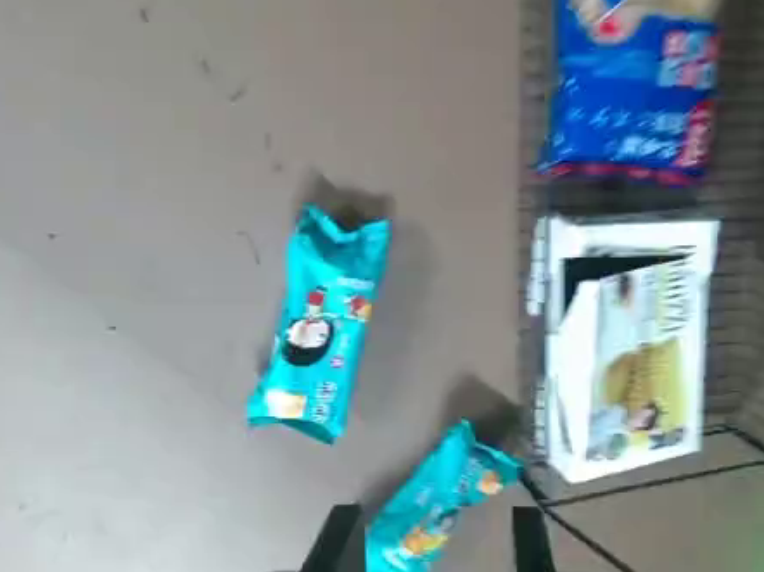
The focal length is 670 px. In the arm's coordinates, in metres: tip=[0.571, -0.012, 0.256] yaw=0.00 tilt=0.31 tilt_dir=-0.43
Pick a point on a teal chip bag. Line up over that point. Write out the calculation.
Teal chip bag: pixel (334, 265)
Spot straight below the gripper: (346, 307)
Error right in the image ≈ -0.004 m
Error up in the image ≈ 0.023 m
Image right, in the arm's axes = (cos(yaw), sin(yaw)) = (cos(0.00), sin(0.00)) = (1.000, 0.000)
Image up, in the arm's axes = (-sin(yaw), cos(yaw)) = (0.000, 1.000)
Move = error right × image right + error up × image up = -0.004 × (1.000, 0.000) + 0.023 × (0.000, 1.000) = (-0.004, 0.023) m
New position = tip + move = (0.571, -0.012) + (-0.004, 0.023) = (0.567, 0.011) m
Distance to move = √((-0.004)² + 0.023²) = 0.023 m
Lined up before the move (within 0.02 m)? 0.023 ≥ 0.02, so no
